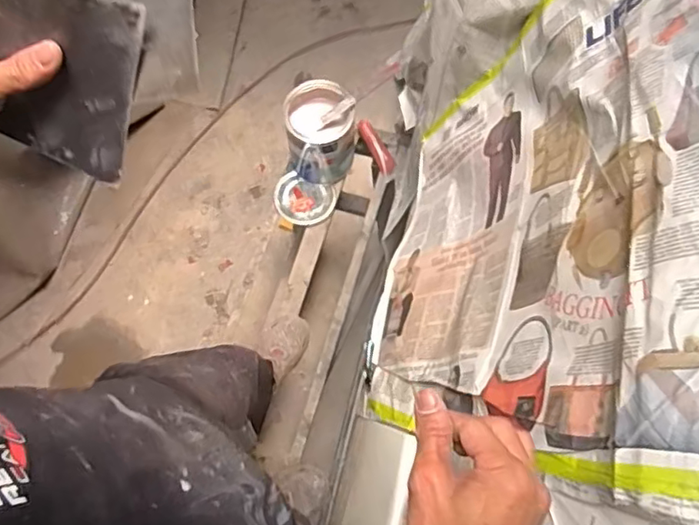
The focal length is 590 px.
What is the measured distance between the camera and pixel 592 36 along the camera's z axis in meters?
0.677

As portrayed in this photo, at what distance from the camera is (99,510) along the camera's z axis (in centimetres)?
30.1

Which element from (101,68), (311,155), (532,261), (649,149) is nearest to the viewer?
(101,68)

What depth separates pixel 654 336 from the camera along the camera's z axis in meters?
0.450

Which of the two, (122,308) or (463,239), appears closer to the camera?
(463,239)

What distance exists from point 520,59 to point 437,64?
7.61 inches

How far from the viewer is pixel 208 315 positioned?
2.124 m

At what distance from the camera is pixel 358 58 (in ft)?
7.638

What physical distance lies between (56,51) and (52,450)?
9.84 inches

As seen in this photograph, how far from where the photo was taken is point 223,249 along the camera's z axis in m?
2.173

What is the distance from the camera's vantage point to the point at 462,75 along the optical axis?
3.118 feet

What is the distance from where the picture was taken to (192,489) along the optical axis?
14.73 inches

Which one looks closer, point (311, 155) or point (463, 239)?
point (463, 239)

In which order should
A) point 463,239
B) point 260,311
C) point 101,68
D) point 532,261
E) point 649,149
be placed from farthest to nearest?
point 260,311 → point 463,239 → point 532,261 → point 649,149 → point 101,68

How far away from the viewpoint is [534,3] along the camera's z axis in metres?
0.778

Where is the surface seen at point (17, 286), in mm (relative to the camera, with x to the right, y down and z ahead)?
(-1192, 87, 2051)

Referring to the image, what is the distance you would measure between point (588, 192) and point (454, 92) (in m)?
0.432

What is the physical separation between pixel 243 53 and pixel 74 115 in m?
2.128

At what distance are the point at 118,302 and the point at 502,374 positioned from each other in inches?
72.02

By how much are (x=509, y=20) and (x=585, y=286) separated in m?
0.446

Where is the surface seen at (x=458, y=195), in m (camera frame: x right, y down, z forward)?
(0.167, -0.104, 0.915)

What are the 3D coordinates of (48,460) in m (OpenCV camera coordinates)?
(-0.153, 0.101, 0.292)

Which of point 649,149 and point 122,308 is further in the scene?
point 122,308
